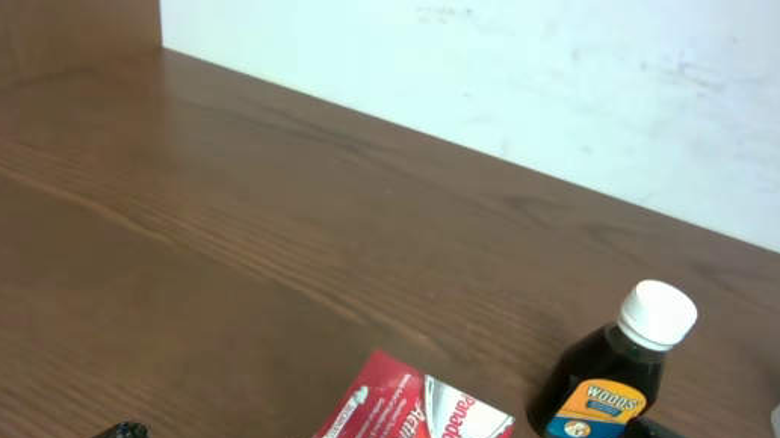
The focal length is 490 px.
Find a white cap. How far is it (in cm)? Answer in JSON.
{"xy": [658, 316], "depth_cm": 23.1}
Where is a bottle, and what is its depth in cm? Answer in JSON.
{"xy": [600, 390], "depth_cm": 25.9}
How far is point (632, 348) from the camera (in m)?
0.242
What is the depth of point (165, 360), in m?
0.291
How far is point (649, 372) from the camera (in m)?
0.247
